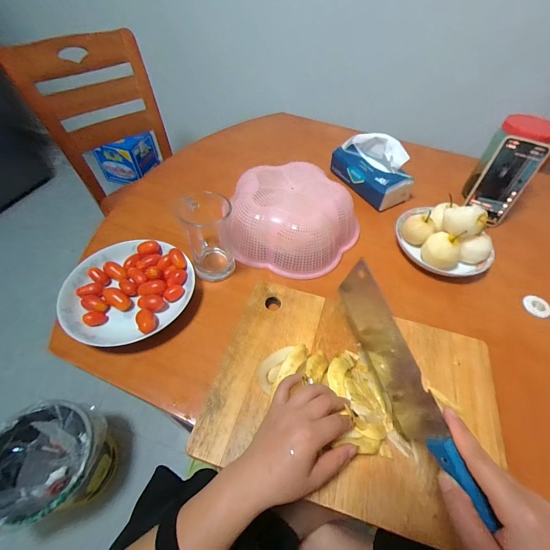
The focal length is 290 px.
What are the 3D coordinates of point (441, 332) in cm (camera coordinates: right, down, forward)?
(24.7, 8.5, 42.5)

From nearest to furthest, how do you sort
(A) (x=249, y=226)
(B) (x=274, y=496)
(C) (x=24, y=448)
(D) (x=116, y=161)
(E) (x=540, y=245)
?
(B) (x=274, y=496) → (A) (x=249, y=226) → (E) (x=540, y=245) → (C) (x=24, y=448) → (D) (x=116, y=161)

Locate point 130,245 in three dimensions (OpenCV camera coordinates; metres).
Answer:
(-0.240, -0.049, 0.482)

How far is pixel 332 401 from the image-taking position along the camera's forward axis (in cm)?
31.3

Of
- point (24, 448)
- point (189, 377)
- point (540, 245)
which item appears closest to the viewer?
point (189, 377)

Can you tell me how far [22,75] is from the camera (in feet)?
2.686

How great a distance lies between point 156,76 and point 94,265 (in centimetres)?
91.5

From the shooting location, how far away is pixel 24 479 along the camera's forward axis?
0.741 meters

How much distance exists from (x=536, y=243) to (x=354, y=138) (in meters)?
0.429

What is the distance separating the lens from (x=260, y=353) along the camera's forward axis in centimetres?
39.5

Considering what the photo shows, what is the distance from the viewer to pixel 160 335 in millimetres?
408

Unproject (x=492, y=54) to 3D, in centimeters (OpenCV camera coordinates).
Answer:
(78.4, -79.5, 101.1)

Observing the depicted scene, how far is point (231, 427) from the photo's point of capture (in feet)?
1.123

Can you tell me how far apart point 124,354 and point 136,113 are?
102.2 centimetres

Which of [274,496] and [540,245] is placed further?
[540,245]

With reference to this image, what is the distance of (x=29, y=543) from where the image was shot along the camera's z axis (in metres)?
0.677

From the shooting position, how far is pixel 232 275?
1.665 feet

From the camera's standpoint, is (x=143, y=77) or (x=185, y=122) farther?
(x=185, y=122)

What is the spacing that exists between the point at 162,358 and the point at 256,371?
0.420 ft

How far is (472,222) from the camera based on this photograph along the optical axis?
459 millimetres

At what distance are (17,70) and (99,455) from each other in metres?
1.082

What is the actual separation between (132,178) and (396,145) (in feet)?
5.064
